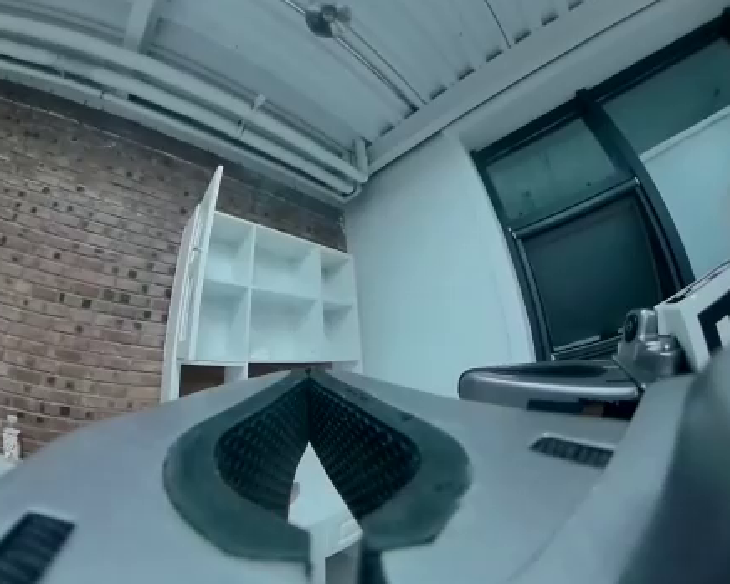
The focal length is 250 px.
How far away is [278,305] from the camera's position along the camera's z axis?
134.4 centimetres

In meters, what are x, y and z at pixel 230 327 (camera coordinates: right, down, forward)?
(-0.616, 0.183, 1.073)

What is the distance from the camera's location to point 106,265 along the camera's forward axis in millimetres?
733

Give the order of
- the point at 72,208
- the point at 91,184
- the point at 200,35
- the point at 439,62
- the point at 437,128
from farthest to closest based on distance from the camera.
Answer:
the point at 437,128 → the point at 439,62 → the point at 200,35 → the point at 91,184 → the point at 72,208

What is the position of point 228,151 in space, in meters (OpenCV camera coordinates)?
(-0.854, -0.903, 1.296)

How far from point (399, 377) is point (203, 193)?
164.2 cm

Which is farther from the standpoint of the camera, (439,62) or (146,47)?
(439,62)

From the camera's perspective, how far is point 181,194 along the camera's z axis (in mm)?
1063

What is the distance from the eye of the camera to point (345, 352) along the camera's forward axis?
145.7 centimetres

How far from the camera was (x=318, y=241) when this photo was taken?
185.4 cm

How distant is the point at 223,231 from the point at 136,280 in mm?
482

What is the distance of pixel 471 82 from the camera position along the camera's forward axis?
1.344 meters

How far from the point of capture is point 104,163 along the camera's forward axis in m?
0.722

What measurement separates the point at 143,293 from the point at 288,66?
154.5 centimetres

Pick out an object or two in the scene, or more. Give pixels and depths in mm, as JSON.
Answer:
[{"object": "door", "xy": [206, 228], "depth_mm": 625}]

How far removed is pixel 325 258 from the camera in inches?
59.24

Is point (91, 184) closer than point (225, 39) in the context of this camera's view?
Yes

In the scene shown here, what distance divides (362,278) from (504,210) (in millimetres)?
1167
